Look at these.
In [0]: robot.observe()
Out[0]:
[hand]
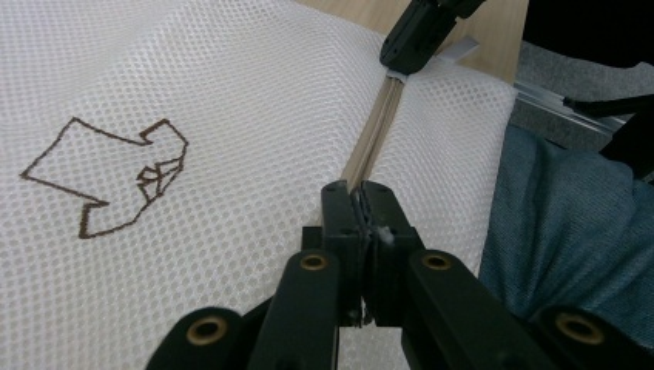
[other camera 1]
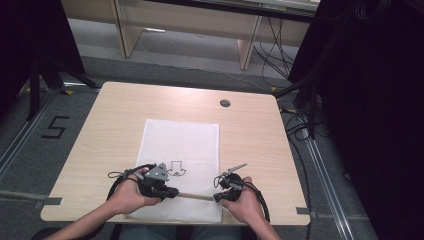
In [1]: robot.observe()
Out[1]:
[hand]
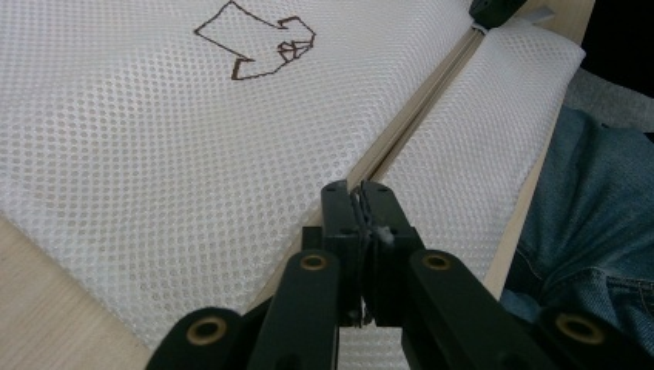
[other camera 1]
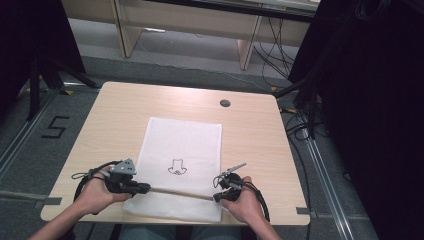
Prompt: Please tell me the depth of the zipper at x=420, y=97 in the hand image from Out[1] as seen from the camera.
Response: Approximately 8 inches

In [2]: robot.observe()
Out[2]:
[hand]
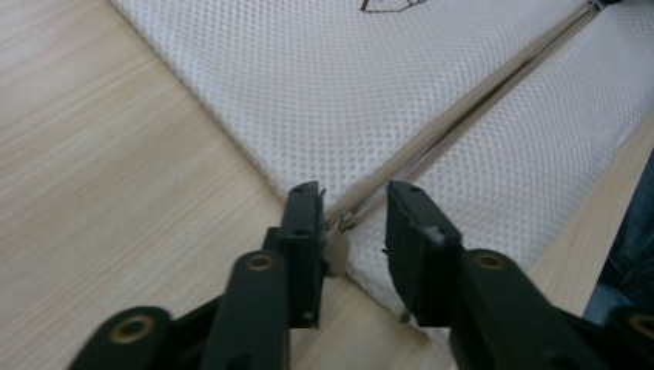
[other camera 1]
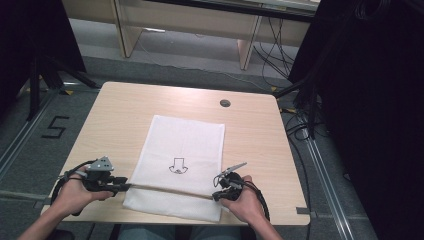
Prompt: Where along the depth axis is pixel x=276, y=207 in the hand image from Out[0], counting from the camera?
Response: Approximately 6 inches

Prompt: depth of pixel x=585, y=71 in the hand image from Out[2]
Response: Approximately 8 inches

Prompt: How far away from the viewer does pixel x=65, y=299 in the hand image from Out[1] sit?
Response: Approximately 5 inches

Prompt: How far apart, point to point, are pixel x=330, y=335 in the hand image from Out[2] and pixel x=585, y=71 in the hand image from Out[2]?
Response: Approximately 8 inches

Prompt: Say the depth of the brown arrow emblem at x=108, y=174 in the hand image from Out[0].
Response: Approximately 6 inches

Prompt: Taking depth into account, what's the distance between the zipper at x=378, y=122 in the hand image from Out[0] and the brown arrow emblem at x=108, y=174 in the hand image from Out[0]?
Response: Approximately 5 inches

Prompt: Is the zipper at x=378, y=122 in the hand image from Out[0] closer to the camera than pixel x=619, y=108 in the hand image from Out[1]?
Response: Yes

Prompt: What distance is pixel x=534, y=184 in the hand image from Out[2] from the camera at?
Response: Approximately 6 inches

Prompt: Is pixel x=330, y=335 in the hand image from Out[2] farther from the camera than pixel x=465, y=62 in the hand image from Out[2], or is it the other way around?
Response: Pixel x=465, y=62 in the hand image from Out[2]

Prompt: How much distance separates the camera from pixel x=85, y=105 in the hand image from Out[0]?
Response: Approximately 6 inches

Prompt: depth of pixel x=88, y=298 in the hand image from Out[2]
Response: Approximately 5 inches

